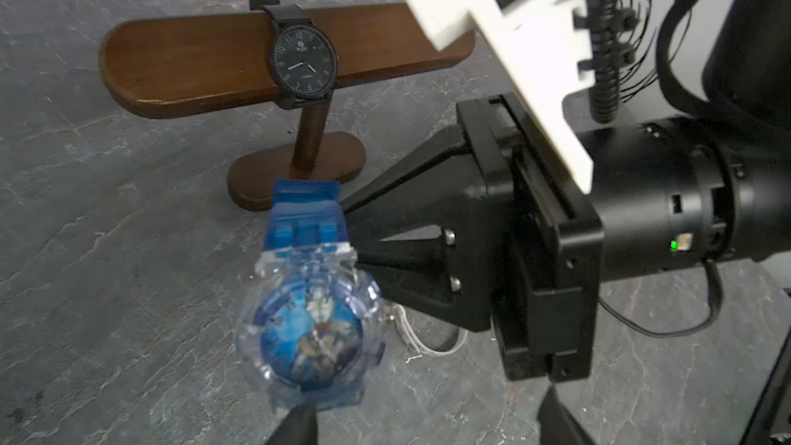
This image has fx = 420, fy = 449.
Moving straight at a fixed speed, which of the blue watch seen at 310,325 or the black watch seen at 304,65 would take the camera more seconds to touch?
the black watch
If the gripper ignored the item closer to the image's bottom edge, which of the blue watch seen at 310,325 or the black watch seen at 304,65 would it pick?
the black watch
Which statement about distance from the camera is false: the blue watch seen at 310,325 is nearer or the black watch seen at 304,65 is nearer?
the black watch is nearer
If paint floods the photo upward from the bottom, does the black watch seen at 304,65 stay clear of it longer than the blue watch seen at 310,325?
yes
